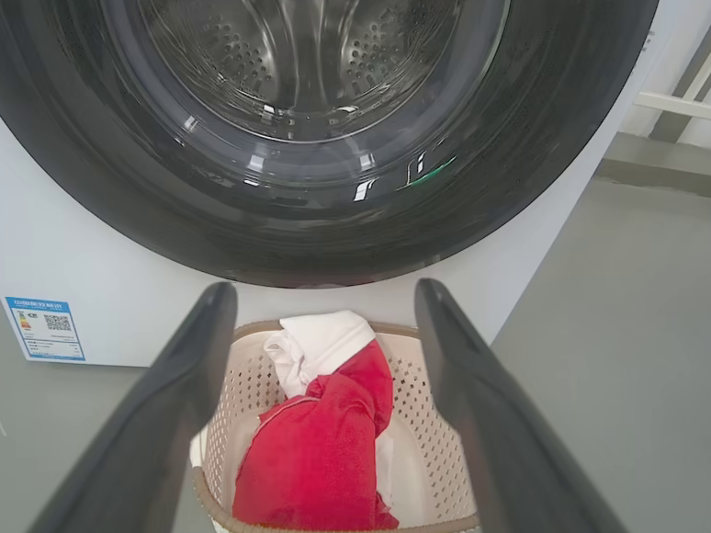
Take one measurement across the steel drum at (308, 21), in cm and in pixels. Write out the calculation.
Real size ≈ 25.3 cm
Edge pixels: (145, 21), (454, 21)
Size in the image = 454 − 145 = 309 px
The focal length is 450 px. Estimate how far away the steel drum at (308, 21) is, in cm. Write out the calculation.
Depth = focal length × real size / size in the image = 450 × 25.3 / 309 = 36.8 cm
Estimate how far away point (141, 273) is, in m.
0.479
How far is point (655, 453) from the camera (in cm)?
60.9
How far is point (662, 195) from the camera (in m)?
1.298
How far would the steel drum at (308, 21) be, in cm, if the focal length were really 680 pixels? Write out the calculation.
Depth = focal length × real size / size in the image = 680 × 25.3 / 309 = 55.7 cm
